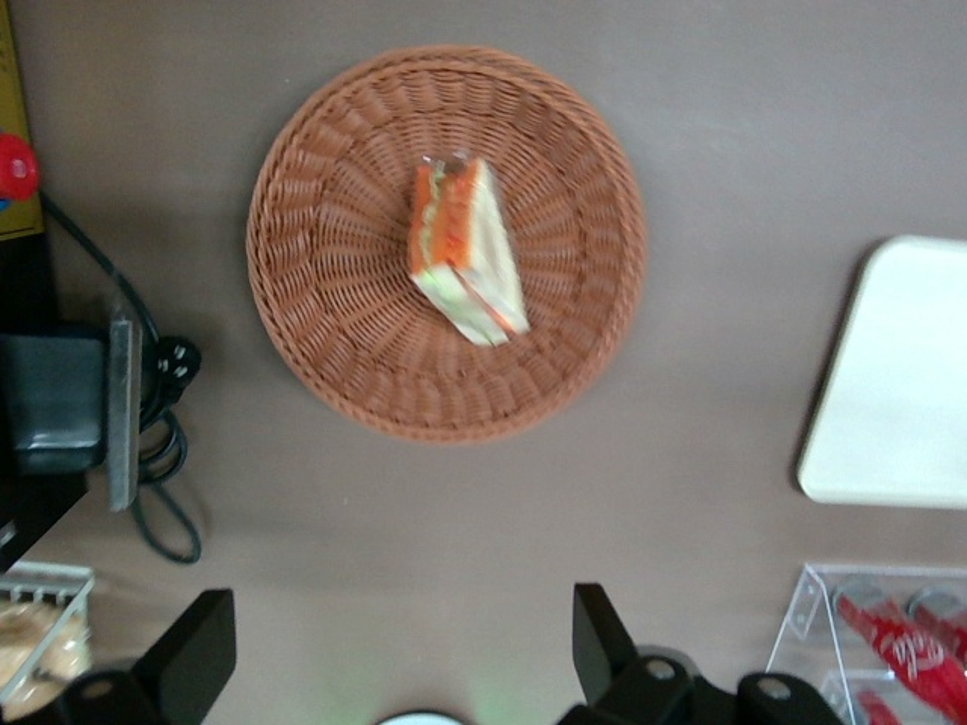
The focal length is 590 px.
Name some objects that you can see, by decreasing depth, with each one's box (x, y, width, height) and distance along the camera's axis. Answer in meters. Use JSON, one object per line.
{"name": "clear plastic bin", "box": [766, 563, 201, 162], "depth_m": 0.672}
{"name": "white plastic basket", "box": [0, 562, 95, 142], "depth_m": 0.539}
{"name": "packaged bread", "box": [0, 601, 92, 119], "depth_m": 0.522}
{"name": "brown wicker basket", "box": [248, 47, 397, 396], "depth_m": 0.473}
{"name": "wrapped sandwich", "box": [409, 159, 120, 187], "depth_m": 0.353}

